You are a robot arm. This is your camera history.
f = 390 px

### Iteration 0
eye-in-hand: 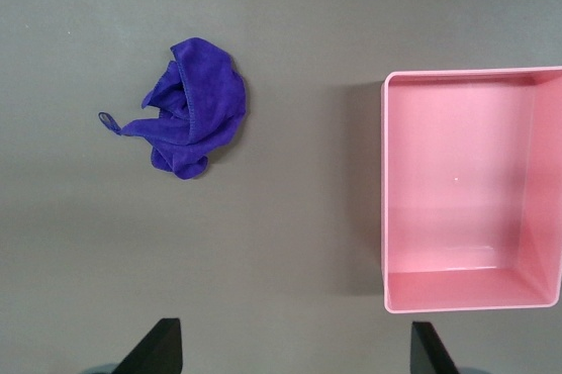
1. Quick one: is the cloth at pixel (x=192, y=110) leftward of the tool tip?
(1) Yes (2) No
1

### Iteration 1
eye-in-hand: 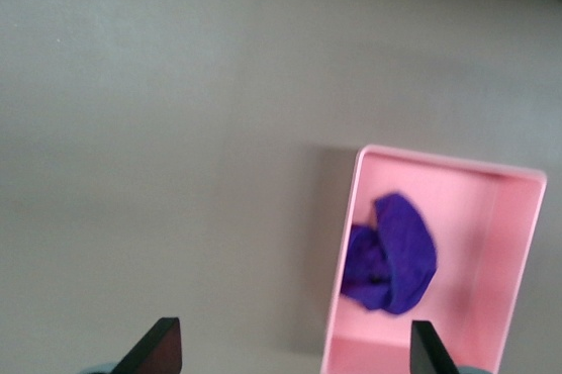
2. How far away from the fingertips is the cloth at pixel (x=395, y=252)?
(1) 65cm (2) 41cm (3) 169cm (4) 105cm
2

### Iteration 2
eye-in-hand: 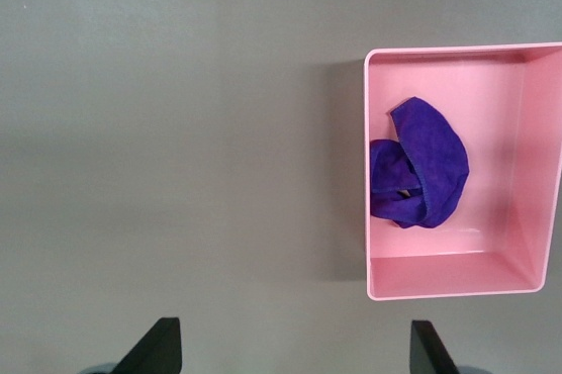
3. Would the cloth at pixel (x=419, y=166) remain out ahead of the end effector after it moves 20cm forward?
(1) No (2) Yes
2
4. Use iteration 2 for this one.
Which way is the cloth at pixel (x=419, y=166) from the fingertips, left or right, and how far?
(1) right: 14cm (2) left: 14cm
1
